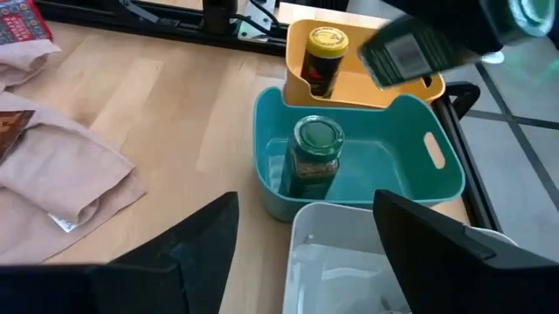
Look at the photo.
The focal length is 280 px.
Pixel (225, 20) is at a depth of 46 centimeters.
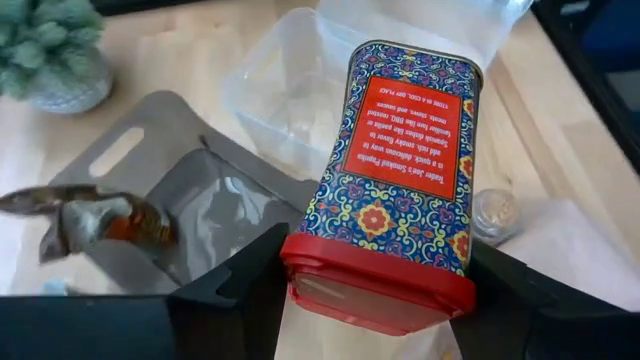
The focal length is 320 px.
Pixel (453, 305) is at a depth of 7 centimeters.
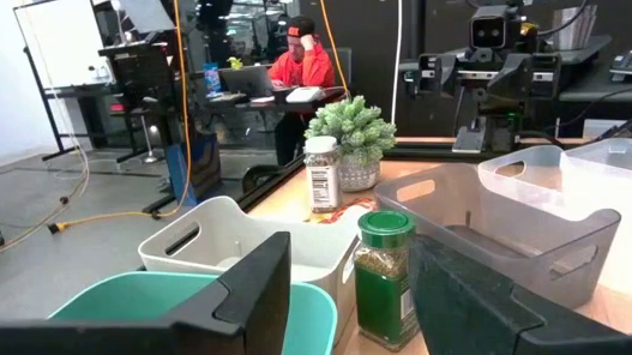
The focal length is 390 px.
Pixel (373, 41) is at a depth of 253 centimeters.
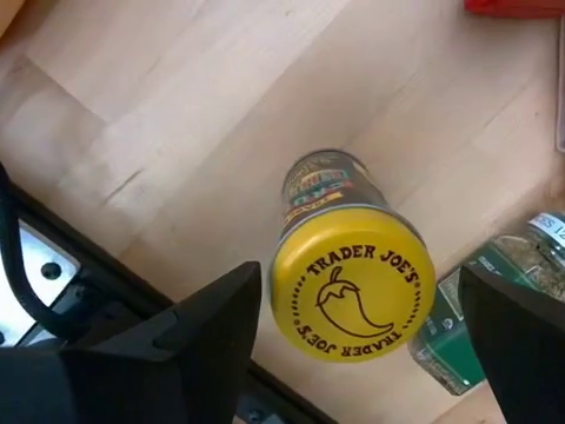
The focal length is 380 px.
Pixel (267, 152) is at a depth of 20 centimeters.
